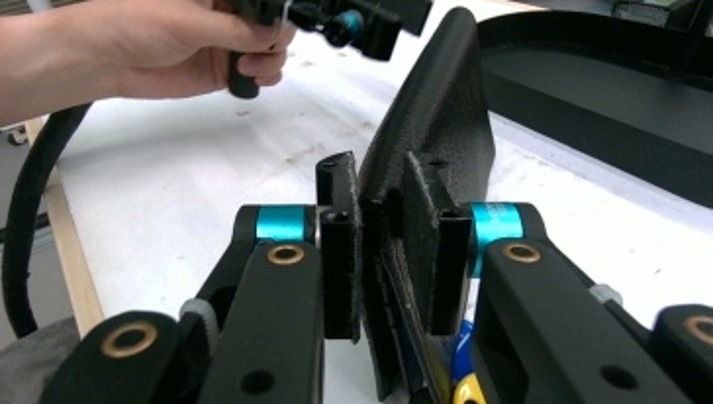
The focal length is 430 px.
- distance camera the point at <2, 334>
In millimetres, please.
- Maybe 969 millimetres.
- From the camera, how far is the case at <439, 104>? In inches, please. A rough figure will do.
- It's roughly 6 inches from the lens.
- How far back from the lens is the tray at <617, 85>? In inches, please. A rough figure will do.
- The tray at <617, 85> sits about 14 inches away.
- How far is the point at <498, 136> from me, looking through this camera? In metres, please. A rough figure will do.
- It's about 0.31 metres away.
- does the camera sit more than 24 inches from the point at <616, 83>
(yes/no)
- no
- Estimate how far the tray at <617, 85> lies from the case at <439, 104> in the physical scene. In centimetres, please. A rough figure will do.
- About 26 centimetres, straight-line.
